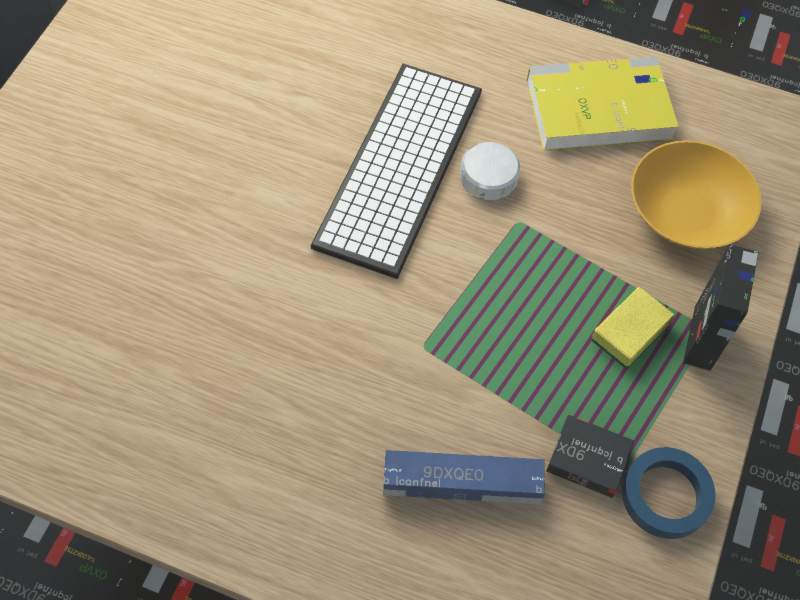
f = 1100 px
> Which has the larger distance to the camera, the bowl at (696, 194) or the box at (590, 456)?
the bowl
> Nearer to camera: the spot at (650, 6), or the sponge at (632, 327)?
the sponge at (632, 327)
> how much deeper in the frame is the spot at (625, 73) than the spot at (510, 468)
approximately 33 cm
> Depth check: which is nearer the camera, the spot at (682, 51) or the spot at (360, 483)?
the spot at (360, 483)
> the camera and the spot at (746, 173) less than 80 cm apart?
no
> Is the spot at (134, 122) more than 200 cm from where the picture was taken?
no
